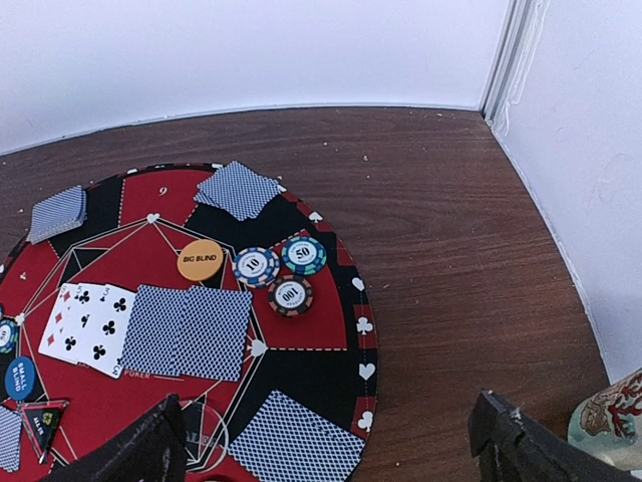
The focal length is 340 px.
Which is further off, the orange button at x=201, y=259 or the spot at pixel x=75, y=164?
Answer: spot at pixel x=75, y=164
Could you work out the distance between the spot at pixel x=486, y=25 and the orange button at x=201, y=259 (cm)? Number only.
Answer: 52.4
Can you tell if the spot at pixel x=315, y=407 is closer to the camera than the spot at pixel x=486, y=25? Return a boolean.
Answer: True
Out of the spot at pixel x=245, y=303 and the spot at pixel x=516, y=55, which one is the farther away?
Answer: spot at pixel x=516, y=55
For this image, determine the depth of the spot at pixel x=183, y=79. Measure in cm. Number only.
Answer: 47.2
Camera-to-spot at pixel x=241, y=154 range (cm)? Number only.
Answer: 43.3
